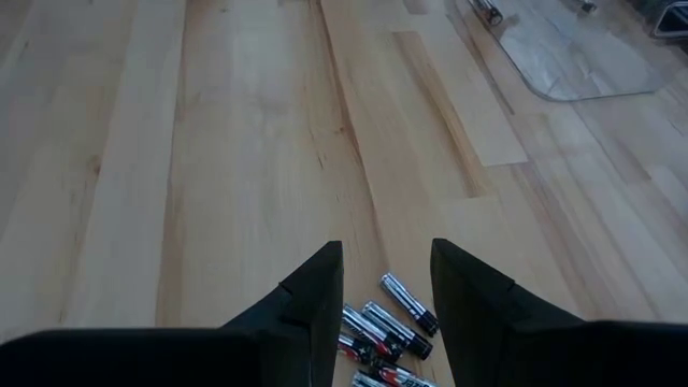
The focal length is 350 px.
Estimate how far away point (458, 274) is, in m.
0.079
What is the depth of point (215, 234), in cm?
22.3
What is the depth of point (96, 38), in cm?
31.4
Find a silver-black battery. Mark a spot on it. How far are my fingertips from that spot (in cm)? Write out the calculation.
Where the fingertips would meet: at (381, 254), depth ≈ 10.9 cm
Silver-black battery: at (424, 317), depth ≈ 20.0 cm
Ahead = object depth − fingertip depth = 20.0 − 10.9 = 9.1 cm
Right of the fingertips ≈ 3.3 cm
Down from the fingertips ≈ 5.2 cm
Straight-line distance = √(ahead² + right² + down²) = √(9.1² + 3.3² + 5.2²) = 11.0 cm
